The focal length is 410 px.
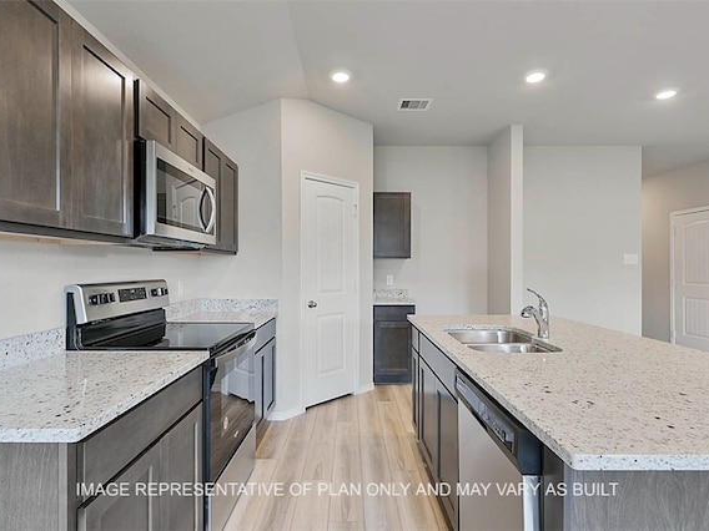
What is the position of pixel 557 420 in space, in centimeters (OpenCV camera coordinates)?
(46, 35, 92)

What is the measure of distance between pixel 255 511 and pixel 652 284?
6.73 m

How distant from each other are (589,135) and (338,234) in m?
2.96

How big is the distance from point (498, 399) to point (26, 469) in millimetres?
1158

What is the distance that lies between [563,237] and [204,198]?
419cm

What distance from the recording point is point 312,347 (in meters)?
3.51

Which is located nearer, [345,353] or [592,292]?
[345,353]

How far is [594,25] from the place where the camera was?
2402mm

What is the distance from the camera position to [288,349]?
11.0ft

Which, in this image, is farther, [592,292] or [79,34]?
[592,292]

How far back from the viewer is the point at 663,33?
97.9 inches

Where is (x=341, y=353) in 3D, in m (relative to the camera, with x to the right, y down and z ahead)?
(-0.12, 0.82, 3.78)

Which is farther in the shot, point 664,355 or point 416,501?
point 416,501

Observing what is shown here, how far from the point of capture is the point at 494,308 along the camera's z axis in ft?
14.8

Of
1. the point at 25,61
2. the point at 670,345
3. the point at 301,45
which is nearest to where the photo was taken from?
the point at 25,61

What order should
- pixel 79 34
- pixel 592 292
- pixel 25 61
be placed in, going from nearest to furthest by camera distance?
1. pixel 25 61
2. pixel 79 34
3. pixel 592 292

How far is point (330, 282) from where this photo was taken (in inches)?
144

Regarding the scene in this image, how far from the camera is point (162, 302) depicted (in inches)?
97.2

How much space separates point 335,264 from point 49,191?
2.63m

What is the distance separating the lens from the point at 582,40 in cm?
256

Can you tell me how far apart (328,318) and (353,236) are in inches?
32.3

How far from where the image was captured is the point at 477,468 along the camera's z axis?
4.43 feet

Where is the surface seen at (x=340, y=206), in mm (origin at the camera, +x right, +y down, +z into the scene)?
(-135, -548, 3758)
